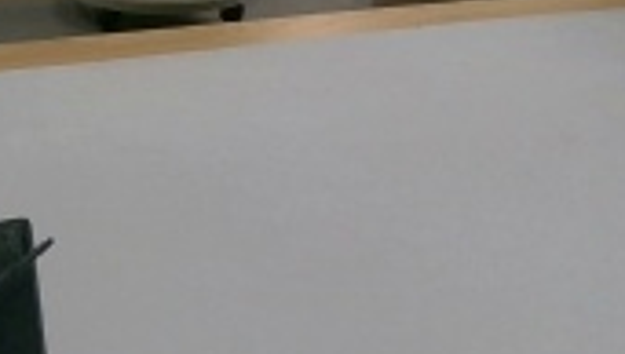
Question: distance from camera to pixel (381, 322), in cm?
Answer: ~26.5 cm

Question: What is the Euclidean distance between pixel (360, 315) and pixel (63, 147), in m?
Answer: ~0.172 m

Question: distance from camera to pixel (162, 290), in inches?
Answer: ~10.9 in

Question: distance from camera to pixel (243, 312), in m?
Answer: ~0.268 m

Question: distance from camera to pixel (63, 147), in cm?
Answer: ~36.3 cm

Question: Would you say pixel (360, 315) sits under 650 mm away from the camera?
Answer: yep

